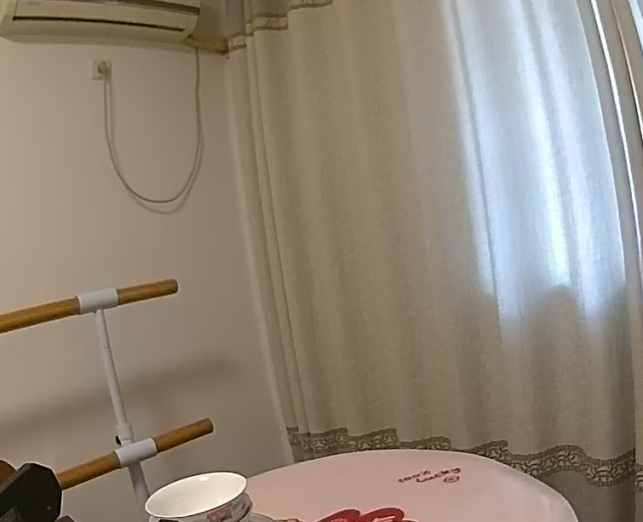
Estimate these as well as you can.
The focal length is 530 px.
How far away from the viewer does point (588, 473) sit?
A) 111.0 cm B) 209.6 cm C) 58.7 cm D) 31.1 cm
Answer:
A
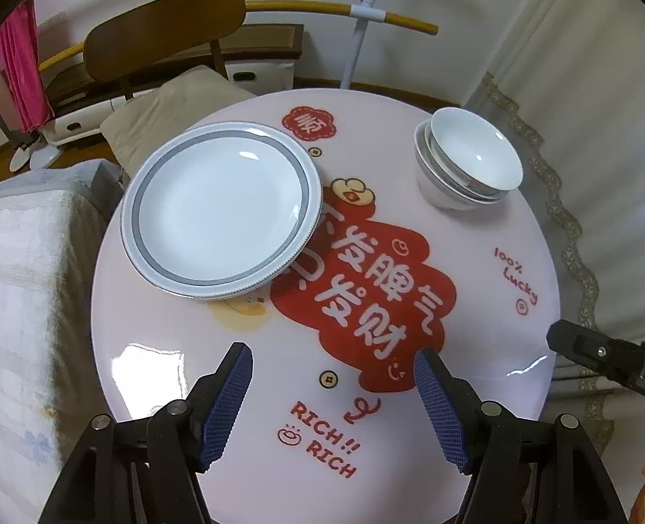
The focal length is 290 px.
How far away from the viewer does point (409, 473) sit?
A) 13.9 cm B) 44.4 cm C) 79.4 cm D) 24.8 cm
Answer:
D
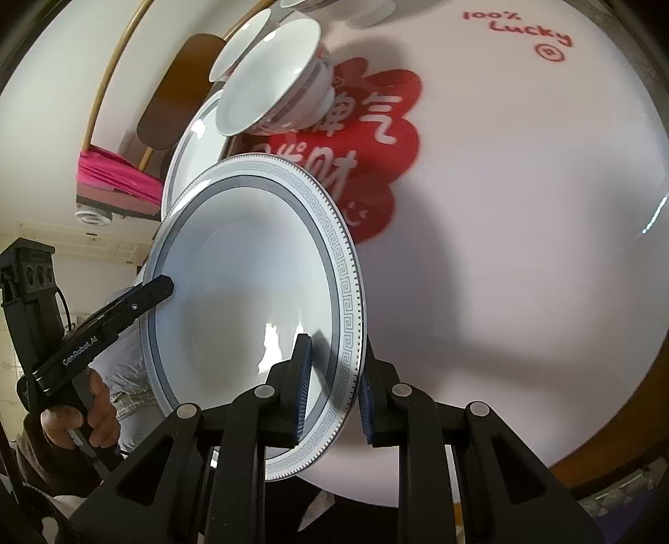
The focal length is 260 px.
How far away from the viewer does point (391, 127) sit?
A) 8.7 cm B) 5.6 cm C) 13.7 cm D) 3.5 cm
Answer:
C
